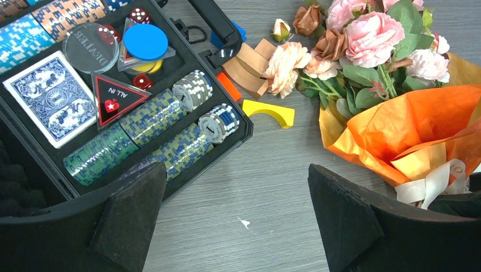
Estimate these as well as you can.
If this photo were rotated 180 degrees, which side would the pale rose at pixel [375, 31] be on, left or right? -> left
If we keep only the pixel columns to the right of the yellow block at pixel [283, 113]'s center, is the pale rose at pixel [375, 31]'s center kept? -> yes
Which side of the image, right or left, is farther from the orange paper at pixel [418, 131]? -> left
